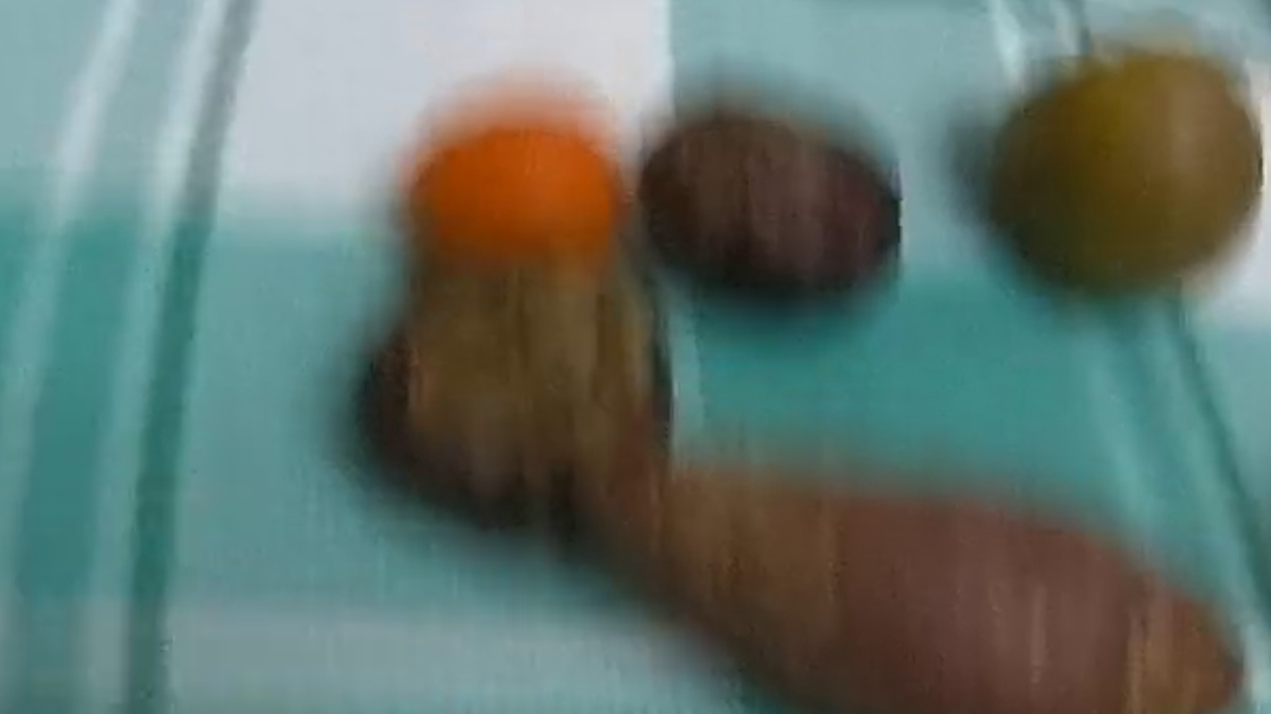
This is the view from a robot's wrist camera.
1. A point further along the ray from the dark round fruit at 512,391 past the sweet potato lies on which side of the sweet potato, right or left?
right
2. If the robot must leave behind whichever item appears nearer the bottom of the photo, which of the sweet potato or the dark brown oval fruit at 770,201 does it take?
the dark brown oval fruit
3. For the sweet potato to come late in a sideways sweep across the picture, which side should the sweep start on, left or right?
left
4. Asked which side of the dark brown oval fruit at 770,201 the dark round fruit at 512,391 is on, which answer would be the truth, right or left?
left
